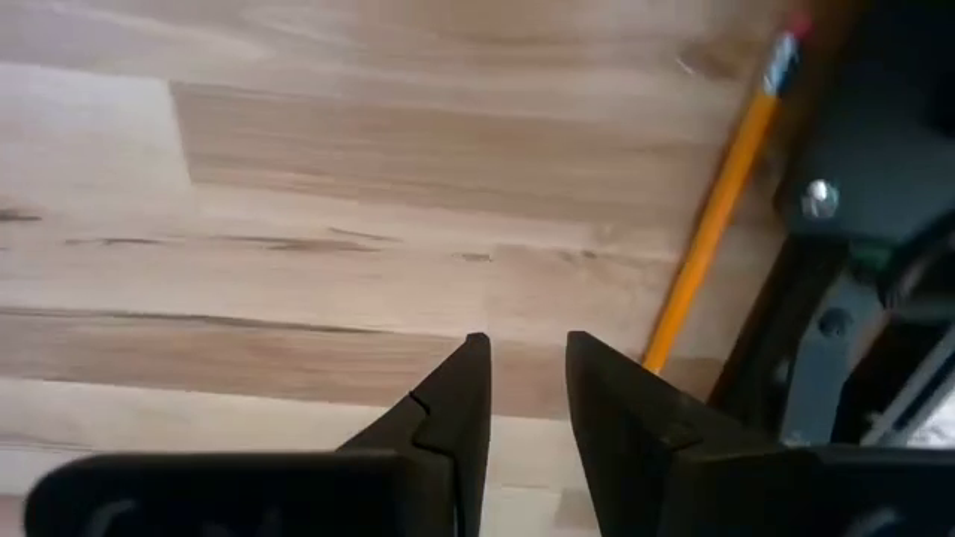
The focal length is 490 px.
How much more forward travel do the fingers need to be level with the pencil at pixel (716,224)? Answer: 2.3 in.
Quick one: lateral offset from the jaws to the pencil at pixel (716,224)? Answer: Right by 2.6 in.
